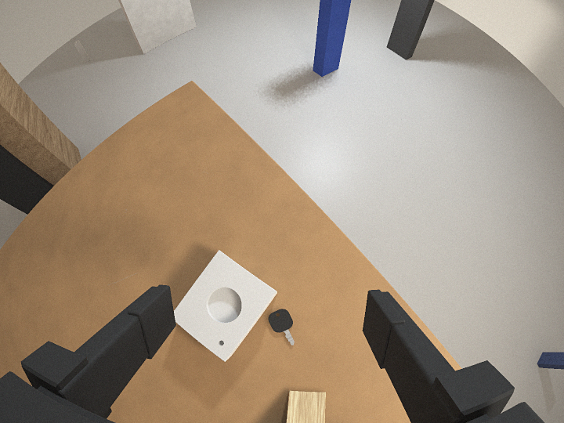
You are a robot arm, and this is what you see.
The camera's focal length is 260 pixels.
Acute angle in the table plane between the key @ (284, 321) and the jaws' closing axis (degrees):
64°
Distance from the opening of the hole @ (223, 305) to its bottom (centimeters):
0.7 centimetres
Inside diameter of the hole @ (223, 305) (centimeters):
3.8 centimetres
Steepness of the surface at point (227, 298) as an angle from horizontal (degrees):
0°
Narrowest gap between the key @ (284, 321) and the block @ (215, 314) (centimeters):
0.7 centimetres
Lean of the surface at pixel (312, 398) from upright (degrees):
63°
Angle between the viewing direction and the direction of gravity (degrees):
21°
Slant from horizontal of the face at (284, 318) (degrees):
0°
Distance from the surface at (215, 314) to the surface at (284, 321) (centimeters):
7.6 centimetres
